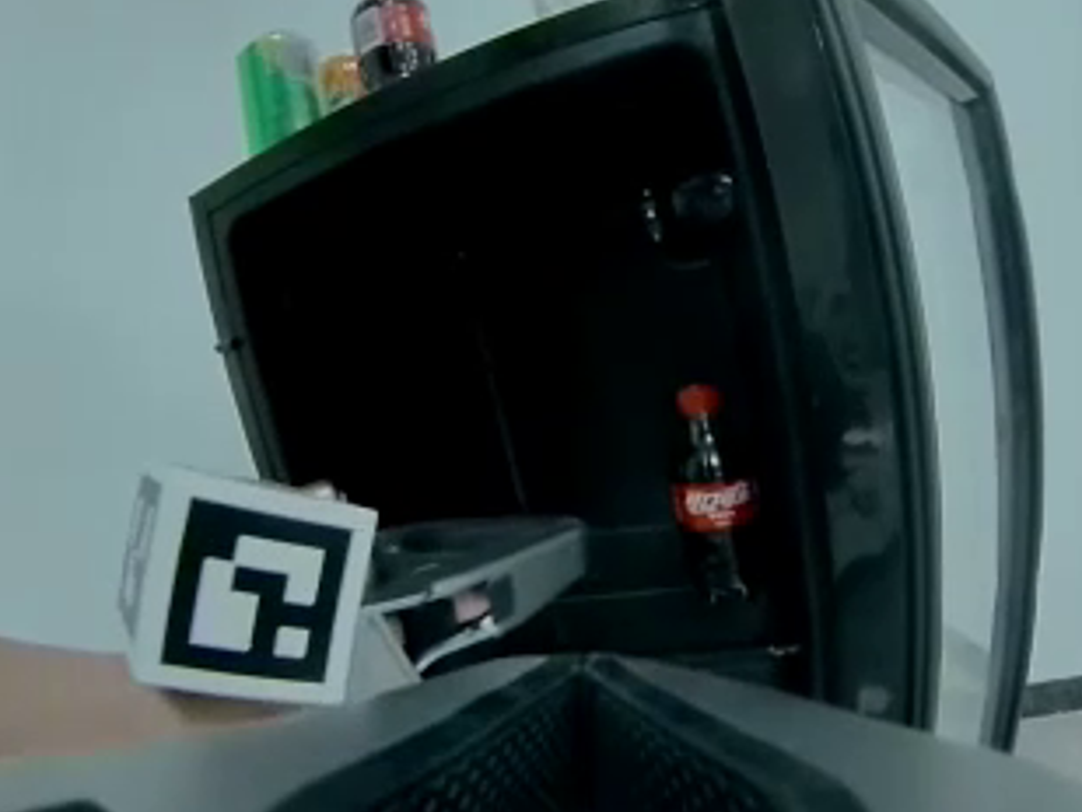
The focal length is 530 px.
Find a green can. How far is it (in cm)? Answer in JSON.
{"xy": [274, 61], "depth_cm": 30.9}
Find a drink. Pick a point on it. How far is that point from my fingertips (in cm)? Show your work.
Where the fingertips would meet: at (562, 653), depth ≈ 10.7 cm
Drink: at (719, 505), depth ≈ 32.8 cm
Ahead = object depth - fingertip depth = 32.8 - 10.7 = 22.1 cm
Right of the fingertips ≈ 8.6 cm
Down from the fingertips ≈ 1.2 cm
Total distance = √(ahead² + right² + down²) = √(22.1² + 8.6² + 1.2²) = 23.7 cm
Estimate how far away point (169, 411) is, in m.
0.765
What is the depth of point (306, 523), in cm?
14.4
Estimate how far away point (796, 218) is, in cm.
19.3
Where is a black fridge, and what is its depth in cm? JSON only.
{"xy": [744, 173], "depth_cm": 22.0}
